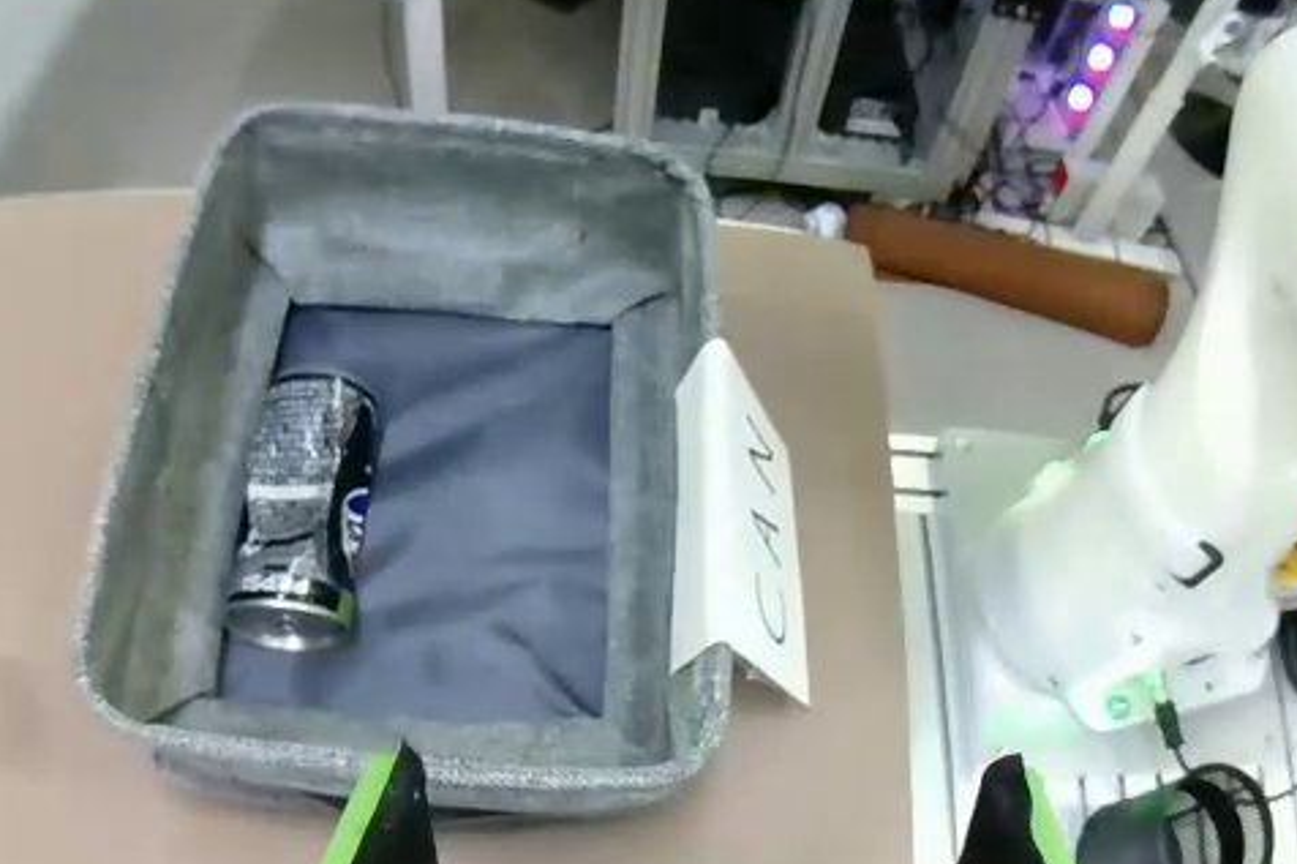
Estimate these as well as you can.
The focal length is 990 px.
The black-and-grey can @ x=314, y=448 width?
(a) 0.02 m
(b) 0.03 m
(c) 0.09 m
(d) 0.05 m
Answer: d
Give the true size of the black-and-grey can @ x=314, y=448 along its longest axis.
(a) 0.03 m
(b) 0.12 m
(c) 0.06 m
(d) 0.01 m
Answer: b
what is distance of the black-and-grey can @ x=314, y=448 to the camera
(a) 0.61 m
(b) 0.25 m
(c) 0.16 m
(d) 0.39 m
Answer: d
